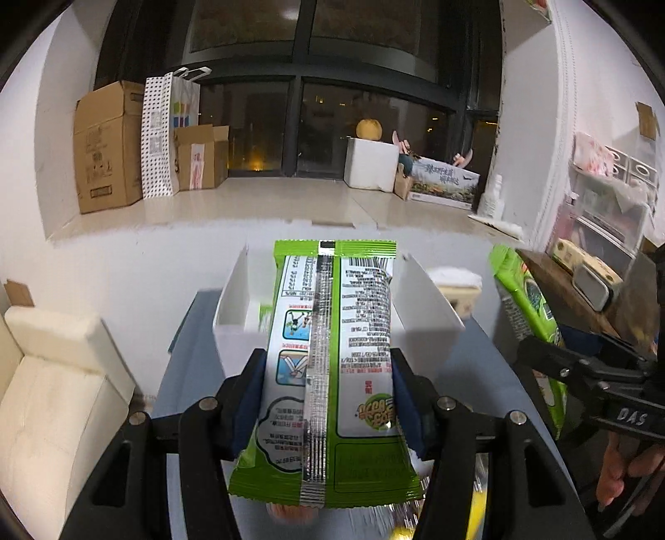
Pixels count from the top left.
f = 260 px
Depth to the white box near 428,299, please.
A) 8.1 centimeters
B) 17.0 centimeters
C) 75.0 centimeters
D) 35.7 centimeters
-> D
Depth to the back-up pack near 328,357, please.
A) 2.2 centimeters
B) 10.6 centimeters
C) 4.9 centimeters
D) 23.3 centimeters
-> B
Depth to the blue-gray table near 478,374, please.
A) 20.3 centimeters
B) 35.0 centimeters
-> B
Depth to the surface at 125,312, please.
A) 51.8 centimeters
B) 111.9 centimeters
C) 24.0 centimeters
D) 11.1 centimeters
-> A
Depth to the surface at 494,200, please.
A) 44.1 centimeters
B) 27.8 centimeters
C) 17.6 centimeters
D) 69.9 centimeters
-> D
